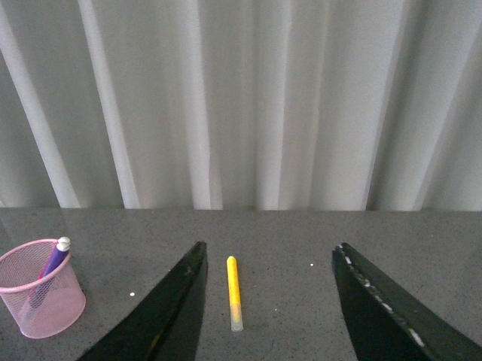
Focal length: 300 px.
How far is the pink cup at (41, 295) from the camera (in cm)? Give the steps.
Physical size ~ 12.4 cm
Edges: (25, 243), (54, 334)
Size in the image = sqrt((54 - 25)**2 + (334 - 243)**2) = 96 px
Depth = focal length * physical size / size in the image = 300 * 12.4 / 96 = 38.8 cm
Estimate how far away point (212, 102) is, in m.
0.547
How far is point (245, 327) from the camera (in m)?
0.396
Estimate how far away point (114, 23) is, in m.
0.474
